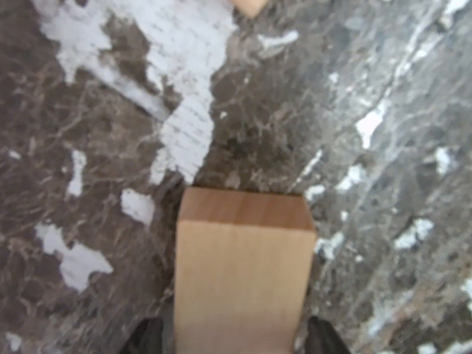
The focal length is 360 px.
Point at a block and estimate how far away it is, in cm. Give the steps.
Pixel: (244, 253)
Edges: (173, 323), (295, 332)
Span in pixels = √((295 - 173)² + (332 - 323)²) = 122 px
Real span ≈ 2.8 cm
Depth = focal length × real span / span in pixels = 360 × 2.8 / 122 = 8.3 cm
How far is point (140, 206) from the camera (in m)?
0.09
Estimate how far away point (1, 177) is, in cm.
8.6
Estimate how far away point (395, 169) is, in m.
0.09
